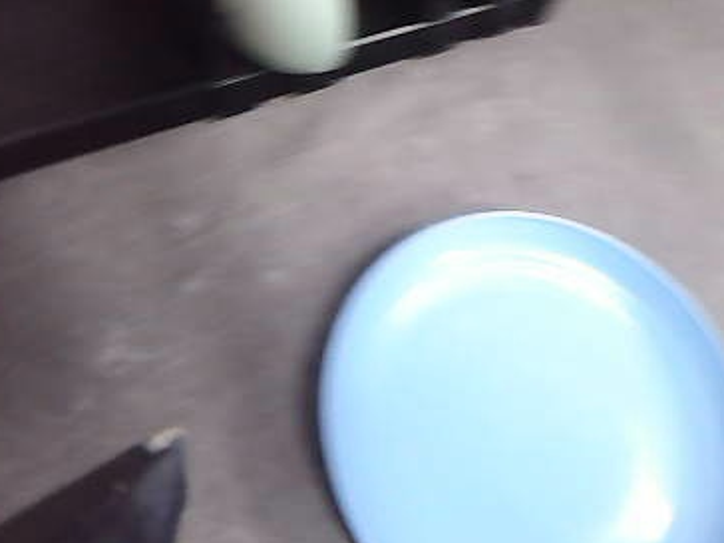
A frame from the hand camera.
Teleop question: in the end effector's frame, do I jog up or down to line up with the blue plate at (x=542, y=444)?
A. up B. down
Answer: B.
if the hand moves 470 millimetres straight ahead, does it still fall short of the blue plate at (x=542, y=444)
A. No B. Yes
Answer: A.
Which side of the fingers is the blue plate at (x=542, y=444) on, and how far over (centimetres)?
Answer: right by 1.9 centimetres
